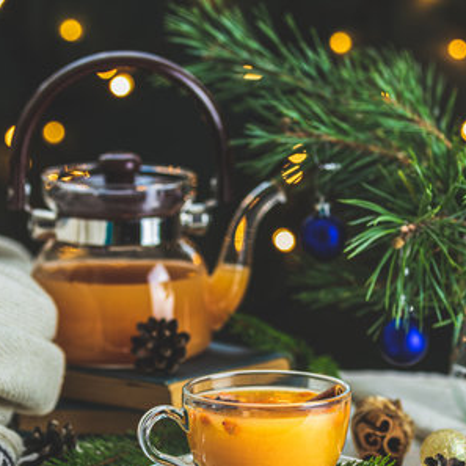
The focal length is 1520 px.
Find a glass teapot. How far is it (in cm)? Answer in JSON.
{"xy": [131, 231], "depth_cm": 106.9}
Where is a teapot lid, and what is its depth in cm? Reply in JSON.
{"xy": [116, 189], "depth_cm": 106.1}
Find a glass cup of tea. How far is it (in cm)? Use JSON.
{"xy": [258, 433], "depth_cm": 86.1}
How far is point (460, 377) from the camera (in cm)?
107.4
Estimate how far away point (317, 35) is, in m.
1.37
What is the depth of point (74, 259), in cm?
107.9
